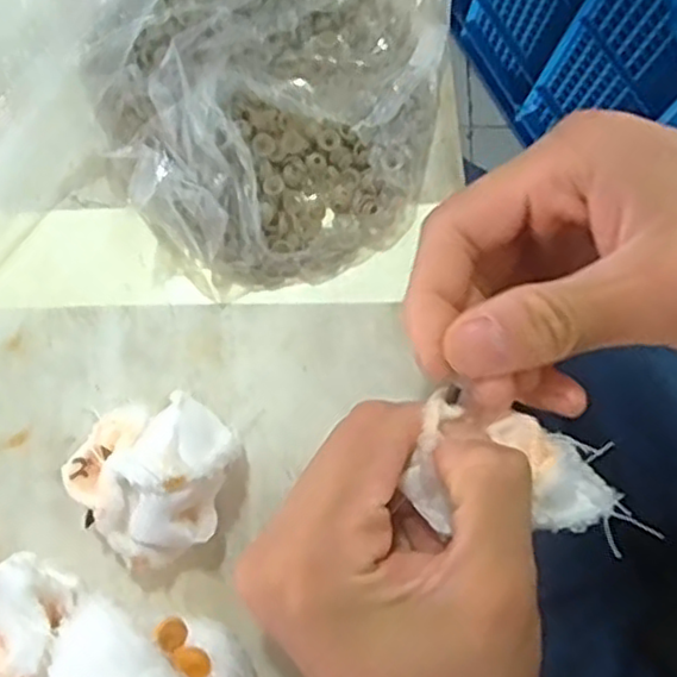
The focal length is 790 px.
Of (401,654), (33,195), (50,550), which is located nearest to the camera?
(401,654)

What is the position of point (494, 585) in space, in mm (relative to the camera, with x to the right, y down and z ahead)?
(40, 65, 218)

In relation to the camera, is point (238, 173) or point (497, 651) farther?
point (238, 173)

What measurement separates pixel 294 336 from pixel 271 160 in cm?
7.5

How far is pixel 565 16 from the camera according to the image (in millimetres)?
912

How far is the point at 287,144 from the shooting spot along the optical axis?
326 mm

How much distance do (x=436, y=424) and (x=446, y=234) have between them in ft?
0.18

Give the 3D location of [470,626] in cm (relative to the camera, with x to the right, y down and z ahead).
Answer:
(3.4, 7.5, 21.6)

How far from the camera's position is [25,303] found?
0.31 metres

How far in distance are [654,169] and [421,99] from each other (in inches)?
5.08

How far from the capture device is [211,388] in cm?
30.7

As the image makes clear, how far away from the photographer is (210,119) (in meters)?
0.30

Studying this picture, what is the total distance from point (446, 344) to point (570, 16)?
0.80 metres

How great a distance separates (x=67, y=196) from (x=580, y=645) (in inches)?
13.55

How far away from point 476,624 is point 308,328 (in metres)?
0.13

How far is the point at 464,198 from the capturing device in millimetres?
237

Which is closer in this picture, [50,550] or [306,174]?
[50,550]

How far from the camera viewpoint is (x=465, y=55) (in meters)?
1.11

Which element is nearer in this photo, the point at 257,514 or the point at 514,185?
the point at 514,185

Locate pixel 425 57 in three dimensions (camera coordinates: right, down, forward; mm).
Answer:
(35, -117, 327)

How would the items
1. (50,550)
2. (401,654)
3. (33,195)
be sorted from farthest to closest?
(33,195), (50,550), (401,654)

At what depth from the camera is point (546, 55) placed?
98.0 centimetres

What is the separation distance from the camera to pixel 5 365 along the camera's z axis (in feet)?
1.01
